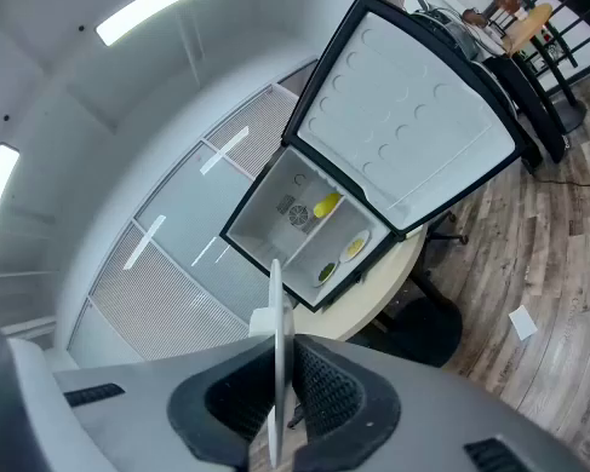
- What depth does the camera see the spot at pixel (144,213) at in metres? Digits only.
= 1.60
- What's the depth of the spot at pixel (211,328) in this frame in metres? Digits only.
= 1.51
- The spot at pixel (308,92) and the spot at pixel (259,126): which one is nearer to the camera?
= spot at pixel (308,92)
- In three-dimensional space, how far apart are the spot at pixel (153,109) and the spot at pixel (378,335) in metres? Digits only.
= 3.20
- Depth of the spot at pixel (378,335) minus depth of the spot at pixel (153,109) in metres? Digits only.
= -0.98
